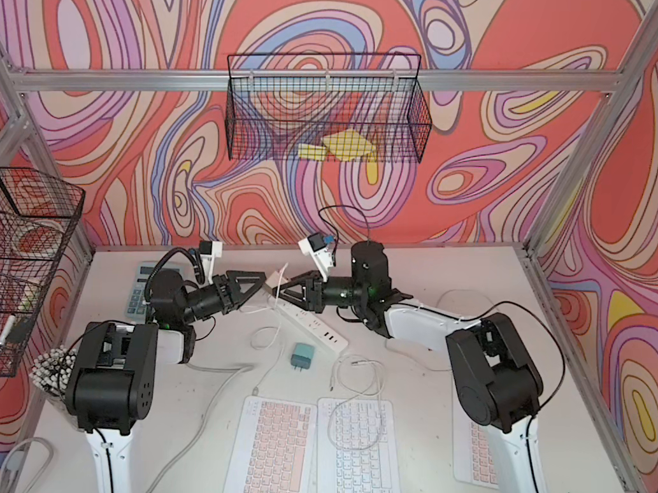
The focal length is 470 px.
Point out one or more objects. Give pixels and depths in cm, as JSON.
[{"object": "teal USB charger", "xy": [302, 355], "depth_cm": 99.9}, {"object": "white power strip", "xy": [299, 326], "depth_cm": 105.6}, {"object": "yellow sticky notes", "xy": [345, 144], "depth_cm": 93.3}]
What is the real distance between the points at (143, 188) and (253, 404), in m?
0.586
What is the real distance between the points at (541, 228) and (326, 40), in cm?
73.5
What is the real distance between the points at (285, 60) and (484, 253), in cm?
72.3
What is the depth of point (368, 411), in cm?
93.3
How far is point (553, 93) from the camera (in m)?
0.962
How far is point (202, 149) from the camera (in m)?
1.053
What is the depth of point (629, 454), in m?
0.934
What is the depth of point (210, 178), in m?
1.108
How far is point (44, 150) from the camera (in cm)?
101.6
